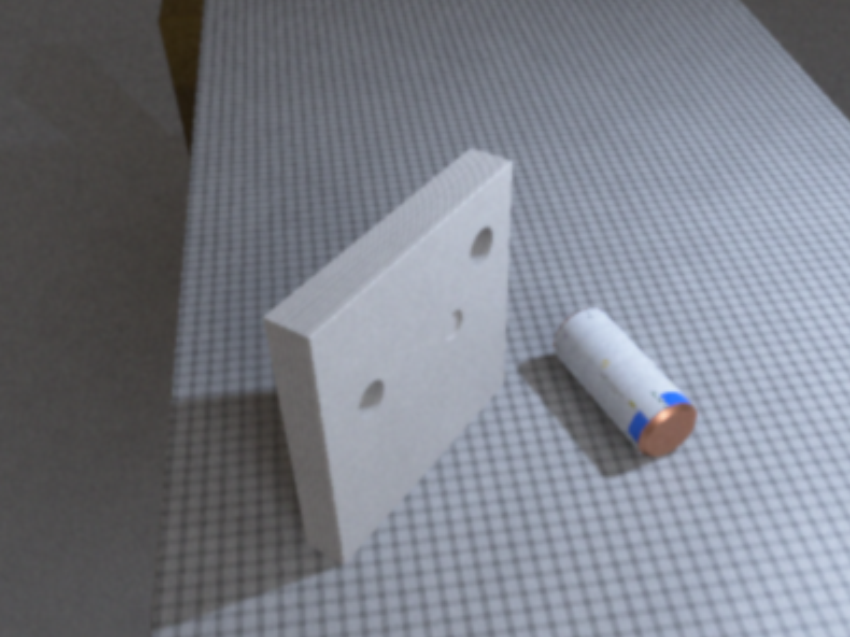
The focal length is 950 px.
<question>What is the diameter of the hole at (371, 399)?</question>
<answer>2.7 centimeters</answer>
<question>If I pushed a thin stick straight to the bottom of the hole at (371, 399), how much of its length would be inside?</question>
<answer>1.3 centimeters</answer>
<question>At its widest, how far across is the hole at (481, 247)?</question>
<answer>3.1 centimeters</answer>
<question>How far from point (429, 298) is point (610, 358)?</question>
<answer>18.8 centimeters</answer>
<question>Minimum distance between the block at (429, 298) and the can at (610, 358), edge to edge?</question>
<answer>4.6 centimeters</answer>
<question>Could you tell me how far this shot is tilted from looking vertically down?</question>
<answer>51 degrees</answer>
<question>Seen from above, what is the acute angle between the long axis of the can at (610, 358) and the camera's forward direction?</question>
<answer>24 degrees</answer>
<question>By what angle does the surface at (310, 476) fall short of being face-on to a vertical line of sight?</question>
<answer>90 degrees</answer>
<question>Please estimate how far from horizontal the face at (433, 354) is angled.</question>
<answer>90 degrees</answer>
